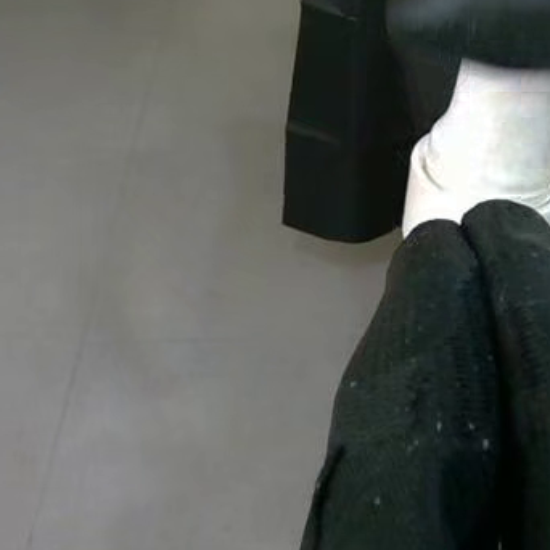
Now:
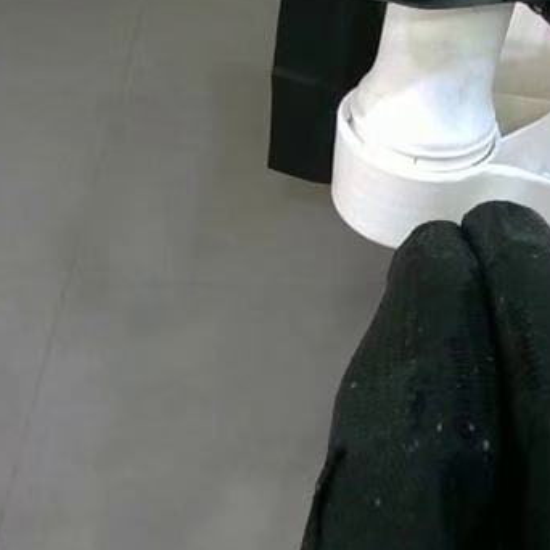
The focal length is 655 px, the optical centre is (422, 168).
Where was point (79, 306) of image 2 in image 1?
[94, 368]
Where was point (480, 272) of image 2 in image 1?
on the gripper
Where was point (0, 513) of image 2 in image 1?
out of view
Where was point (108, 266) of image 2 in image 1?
[123, 326]
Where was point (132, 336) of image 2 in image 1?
[148, 398]
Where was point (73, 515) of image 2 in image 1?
out of view
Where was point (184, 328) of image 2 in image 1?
[200, 388]
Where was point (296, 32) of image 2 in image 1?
[311, 90]
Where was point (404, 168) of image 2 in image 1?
hidden
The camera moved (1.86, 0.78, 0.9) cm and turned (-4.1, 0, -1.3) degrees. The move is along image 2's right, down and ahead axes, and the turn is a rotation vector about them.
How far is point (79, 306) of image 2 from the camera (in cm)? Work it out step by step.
Match in image 1: (94, 368)
Lens distortion: small
Without the rotation = (94, 368) rotated by (4.1, 0, 1.3) degrees = (96, 310)
Parallax in x = 96 - 79 = 17 px
Pixels from centre = 96 - 422 = -326 px
Depth = (focal length * move right - pixels from centre * move ahead) / parallax = (655 * 1.86 - (-326) * 0.9) / 17 = (1218.3 - (-293.4)) / 17 = 1511.7 / 17 = 88.9 cm
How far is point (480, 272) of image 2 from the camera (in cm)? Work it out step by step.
Match in image 1: it moves with the camera, so can't triangulate
Depth by eye: about 7.9 cm
